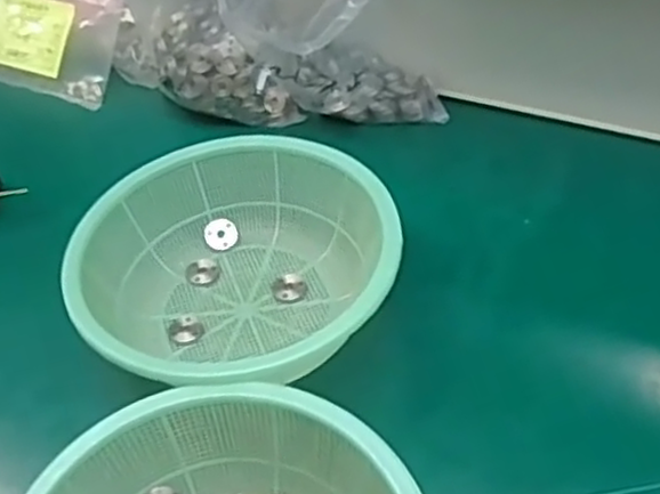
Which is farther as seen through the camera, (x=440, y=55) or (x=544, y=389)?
(x=440, y=55)

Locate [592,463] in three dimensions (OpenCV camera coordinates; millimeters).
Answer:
(131, 109, 422)

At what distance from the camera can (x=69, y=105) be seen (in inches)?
26.65

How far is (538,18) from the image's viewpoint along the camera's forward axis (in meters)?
0.568

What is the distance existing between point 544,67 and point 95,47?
36.4 cm

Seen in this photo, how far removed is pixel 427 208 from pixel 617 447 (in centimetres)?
19.1

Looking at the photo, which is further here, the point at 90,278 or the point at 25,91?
the point at 25,91

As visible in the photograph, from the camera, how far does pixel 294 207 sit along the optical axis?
0.536 m

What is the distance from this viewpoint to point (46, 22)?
0.681m

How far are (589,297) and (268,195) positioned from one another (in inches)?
8.17

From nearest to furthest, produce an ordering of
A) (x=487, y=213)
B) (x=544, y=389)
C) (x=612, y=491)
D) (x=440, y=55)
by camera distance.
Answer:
(x=612, y=491), (x=544, y=389), (x=487, y=213), (x=440, y=55)

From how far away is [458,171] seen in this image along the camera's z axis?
56.7 centimetres

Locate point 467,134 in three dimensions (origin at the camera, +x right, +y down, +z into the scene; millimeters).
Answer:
(99, -82, 599)

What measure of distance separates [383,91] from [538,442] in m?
0.287

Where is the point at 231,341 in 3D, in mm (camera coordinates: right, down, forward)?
(-59, 57, 485)

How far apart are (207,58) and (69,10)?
16.5 cm

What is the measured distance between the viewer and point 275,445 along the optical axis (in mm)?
404

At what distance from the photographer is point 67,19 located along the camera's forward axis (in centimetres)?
67.2

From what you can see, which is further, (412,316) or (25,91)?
(25,91)

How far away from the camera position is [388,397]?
1.496 feet

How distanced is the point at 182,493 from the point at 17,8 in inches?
19.01

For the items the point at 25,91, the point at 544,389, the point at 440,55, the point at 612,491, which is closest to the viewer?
the point at 612,491

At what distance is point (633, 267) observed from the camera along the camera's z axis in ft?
1.629
